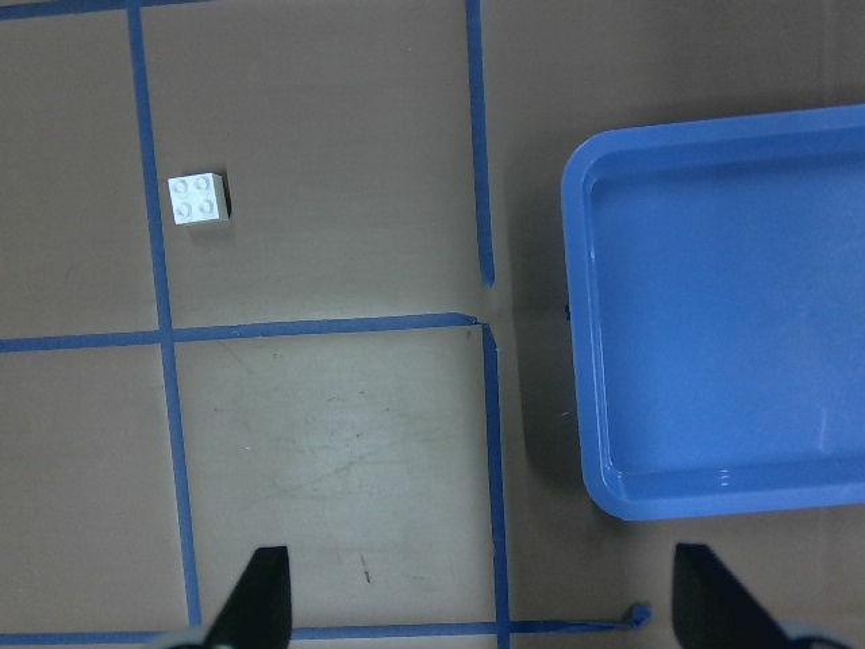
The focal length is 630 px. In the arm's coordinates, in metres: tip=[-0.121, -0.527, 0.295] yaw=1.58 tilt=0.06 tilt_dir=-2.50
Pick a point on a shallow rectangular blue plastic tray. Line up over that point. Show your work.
Shallow rectangular blue plastic tray: pixel (717, 233)
Where the gripper would land: (471, 378)
Offset right in the image ≈ 0.174 m
Offset up in the image ≈ 0.102 m
Image right, in the arm's axes = (cos(yaw), sin(yaw)) = (cos(1.58), sin(1.58)) = (-0.009, 1.000)
Image up, in the arm's axes = (-sin(yaw), cos(yaw)) = (-1.000, -0.009)
Move = offset right · image right + offset up · image up = 0.174 · (-0.009, 1.000) + 0.102 · (-1.000, -0.009) = (-0.104, 0.173) m
New position = tip + move = (-0.121, -0.527) + (-0.104, 0.173) = (-0.225, -0.354) m
Distance to move = √((-0.104)² + 0.173²) = 0.202 m
Lined up before moving (within 0.02 m)? 0.202 ≥ 0.02, so no
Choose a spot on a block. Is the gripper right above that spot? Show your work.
Block: pixel (196, 195)
Where the gripper would land: (471, 378)
Offset right in the image ≈ -0.191 m
Offset up in the image ≈ 0.137 m
Image right, in the arm's axes = (cos(yaw), sin(yaw)) = (cos(1.58), sin(1.58)) = (-0.009, 1.000)
Image up, in the arm's axes = (-sin(yaw), cos(yaw)) = (-1.000, -0.009)
Move = offset right · image right + offset up · image up = -0.191 · (-0.009, 1.000) + 0.137 · (-1.000, -0.009) = (-0.135, -0.192) m
New position = tip + move = (-0.121, -0.527) + (-0.135, -0.192) = (-0.256, -0.719) m
Distance to move = √((-0.135)² + (-0.192)²) = 0.235 m
Lined up (within 0.02 m)? 0.235 ≥ 0.02, so no
